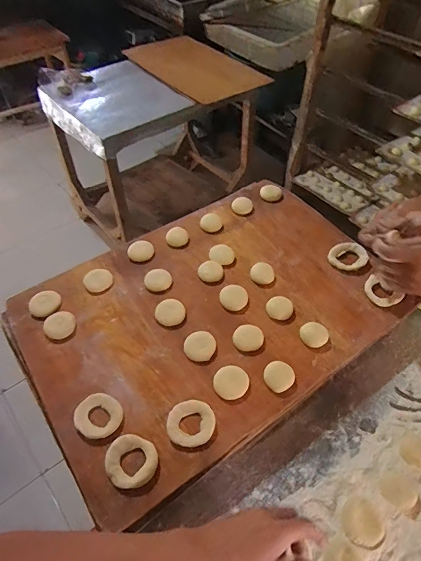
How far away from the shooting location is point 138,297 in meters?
0.646

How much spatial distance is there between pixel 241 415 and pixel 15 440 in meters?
1.246

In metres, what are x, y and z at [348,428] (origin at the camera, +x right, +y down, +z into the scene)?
(0.211, 0.227, 0.564)

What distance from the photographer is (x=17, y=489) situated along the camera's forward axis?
1.322 meters

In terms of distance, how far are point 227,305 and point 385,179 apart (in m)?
1.489

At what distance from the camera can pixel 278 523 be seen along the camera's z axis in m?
0.393

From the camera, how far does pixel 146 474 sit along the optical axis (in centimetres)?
47.3

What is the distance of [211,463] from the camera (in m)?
0.483

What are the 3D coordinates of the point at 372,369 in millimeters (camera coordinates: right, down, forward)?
(273, 151, 621)

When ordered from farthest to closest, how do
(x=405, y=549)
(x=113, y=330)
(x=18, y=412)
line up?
(x=18, y=412), (x=113, y=330), (x=405, y=549)

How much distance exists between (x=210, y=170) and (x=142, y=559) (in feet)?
7.048

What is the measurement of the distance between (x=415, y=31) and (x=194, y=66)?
1.064 m

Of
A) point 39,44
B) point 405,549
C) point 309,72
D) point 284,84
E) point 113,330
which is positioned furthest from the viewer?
point 39,44

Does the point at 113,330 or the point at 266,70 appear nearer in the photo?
the point at 113,330

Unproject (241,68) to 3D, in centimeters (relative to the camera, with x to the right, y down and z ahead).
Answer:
(13.8, -93.6, 167.5)

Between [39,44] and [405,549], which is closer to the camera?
[405,549]

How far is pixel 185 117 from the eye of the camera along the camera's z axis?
5.406 ft

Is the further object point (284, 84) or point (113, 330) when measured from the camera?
point (284, 84)

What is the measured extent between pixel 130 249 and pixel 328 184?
1628mm

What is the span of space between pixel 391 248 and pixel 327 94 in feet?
4.916

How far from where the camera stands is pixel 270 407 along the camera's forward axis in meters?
0.530

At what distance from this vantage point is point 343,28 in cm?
156.8

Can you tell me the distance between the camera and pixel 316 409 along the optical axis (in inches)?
22.88
